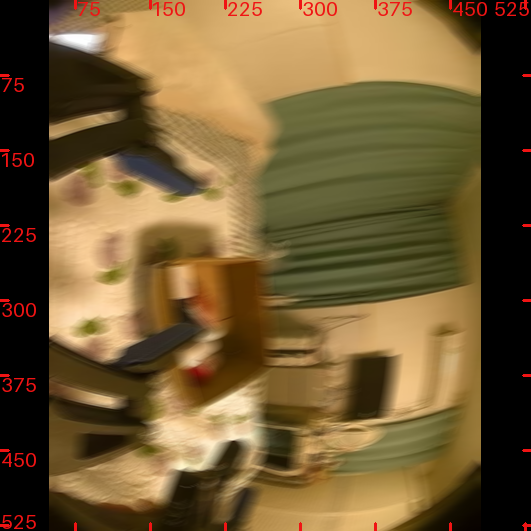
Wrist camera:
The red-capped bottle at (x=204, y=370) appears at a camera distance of 29.7 centimetres.
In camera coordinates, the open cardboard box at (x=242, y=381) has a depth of 30.3 centimetres.
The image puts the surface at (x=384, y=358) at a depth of 148.7 centimetres.
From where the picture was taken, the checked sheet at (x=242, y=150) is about 57.9 centimetres away.
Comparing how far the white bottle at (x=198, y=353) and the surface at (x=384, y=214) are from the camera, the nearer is the white bottle at (x=198, y=353).
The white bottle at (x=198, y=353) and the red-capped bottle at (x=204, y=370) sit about 3.3 centimetres from each other.
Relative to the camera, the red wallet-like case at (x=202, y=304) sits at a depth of 33.6 centimetres.
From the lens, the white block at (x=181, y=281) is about 29.7 centimetres away.
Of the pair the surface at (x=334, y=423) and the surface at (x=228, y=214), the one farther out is the surface at (x=334, y=423).
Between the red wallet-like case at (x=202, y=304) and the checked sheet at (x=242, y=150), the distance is 48.6 centimetres.
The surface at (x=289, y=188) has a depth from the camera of 152.7 centimetres.
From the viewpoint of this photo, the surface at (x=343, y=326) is 181.5 centimetres away.
